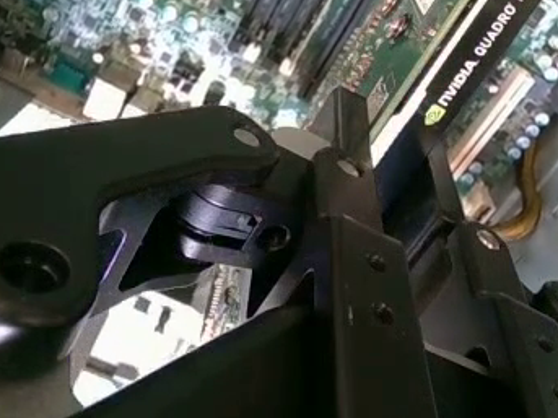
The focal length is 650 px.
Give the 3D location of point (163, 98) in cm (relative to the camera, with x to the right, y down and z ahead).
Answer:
(-6.7, -6.5, 38.4)

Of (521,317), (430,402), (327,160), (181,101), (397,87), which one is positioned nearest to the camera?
(430,402)

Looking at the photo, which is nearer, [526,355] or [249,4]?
[526,355]

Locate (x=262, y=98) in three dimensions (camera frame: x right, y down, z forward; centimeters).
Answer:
(-0.9, -6.6, 38.1)

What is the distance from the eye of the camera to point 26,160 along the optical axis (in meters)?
0.083

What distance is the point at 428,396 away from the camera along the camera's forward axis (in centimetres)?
7.3

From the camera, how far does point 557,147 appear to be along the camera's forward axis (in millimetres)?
362

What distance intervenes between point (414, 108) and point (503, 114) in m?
0.241

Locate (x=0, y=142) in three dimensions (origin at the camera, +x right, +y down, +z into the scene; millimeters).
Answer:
(-34, -8, 84)

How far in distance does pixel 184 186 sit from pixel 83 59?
0.308m

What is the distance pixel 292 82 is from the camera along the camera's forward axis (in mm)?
373

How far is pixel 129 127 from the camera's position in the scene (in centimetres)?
9.8

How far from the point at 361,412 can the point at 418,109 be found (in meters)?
0.088

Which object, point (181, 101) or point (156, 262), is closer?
point (156, 262)

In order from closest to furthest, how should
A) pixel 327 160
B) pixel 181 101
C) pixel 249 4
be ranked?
pixel 327 160
pixel 249 4
pixel 181 101

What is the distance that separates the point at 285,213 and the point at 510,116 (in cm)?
29.9

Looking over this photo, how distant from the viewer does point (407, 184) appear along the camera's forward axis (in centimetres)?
14.3

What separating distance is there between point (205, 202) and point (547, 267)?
10.63 inches

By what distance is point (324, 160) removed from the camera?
0.386ft

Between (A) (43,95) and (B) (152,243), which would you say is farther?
(A) (43,95)

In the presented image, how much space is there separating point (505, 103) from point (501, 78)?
0.015 metres

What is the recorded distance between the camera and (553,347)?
0.294 ft

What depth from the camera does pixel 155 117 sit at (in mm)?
103
